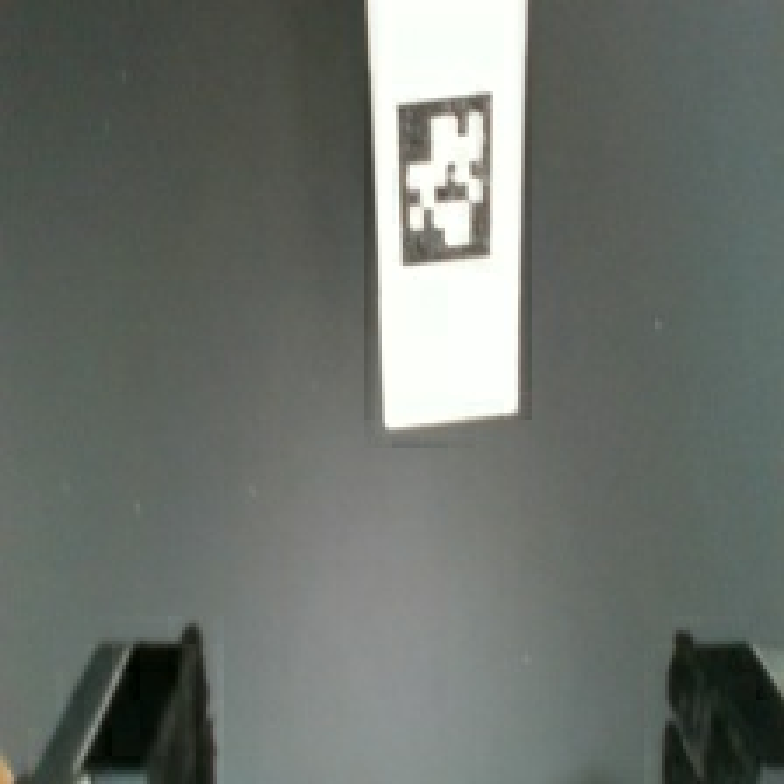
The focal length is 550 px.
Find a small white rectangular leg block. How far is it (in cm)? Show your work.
Pixel: (446, 78)
Edge pixels: (376, 215), (523, 215)
Apparent size = 523 - 376 = 147 px
Physical size ≈ 3.1 cm
Distance = focal length × physical size / apparent size = 550 × 3.1 / 147 = 11.6 cm
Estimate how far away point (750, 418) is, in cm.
16.1
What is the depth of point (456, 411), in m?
0.13
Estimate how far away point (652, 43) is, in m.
0.14
